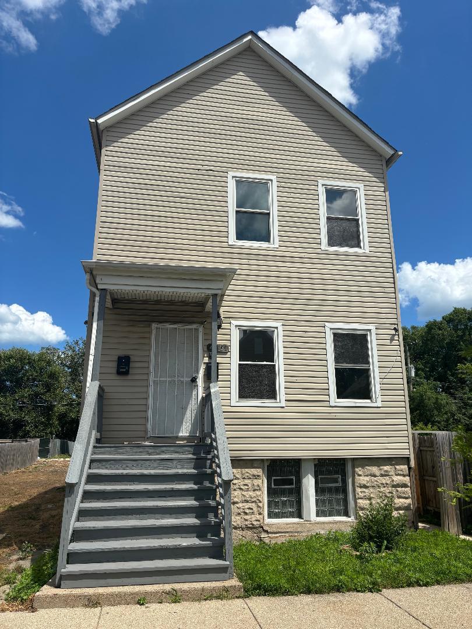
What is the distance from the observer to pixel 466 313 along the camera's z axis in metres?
45.0

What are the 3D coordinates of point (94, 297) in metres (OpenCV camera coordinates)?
(-2.50, -0.30, 8.02)

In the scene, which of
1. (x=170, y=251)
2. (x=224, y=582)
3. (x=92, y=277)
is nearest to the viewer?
(x=224, y=582)

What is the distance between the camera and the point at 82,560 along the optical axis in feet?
16.5

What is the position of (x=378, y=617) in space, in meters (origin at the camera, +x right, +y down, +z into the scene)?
(1.36, 2.90, 4.35)

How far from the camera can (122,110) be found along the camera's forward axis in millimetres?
8648

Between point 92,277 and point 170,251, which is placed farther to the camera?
point 170,251

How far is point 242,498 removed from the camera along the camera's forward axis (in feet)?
24.7

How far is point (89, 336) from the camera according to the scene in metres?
8.01

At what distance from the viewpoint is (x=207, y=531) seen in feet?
18.2

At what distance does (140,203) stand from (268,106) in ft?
11.5

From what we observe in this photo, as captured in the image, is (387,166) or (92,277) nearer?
(92,277)

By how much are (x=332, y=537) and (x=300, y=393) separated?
7.67ft

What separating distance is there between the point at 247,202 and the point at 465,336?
138ft

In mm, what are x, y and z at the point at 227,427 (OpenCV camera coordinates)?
(-143, 1904, 7680)

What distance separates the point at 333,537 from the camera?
7.25m

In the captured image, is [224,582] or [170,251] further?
[170,251]

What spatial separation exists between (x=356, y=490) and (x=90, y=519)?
4.60 metres

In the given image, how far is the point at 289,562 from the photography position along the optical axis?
5.62m

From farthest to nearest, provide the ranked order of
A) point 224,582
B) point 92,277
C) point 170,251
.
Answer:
1. point 170,251
2. point 92,277
3. point 224,582

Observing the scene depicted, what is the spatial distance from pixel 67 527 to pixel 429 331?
154ft

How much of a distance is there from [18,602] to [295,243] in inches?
271

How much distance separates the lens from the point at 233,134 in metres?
9.21
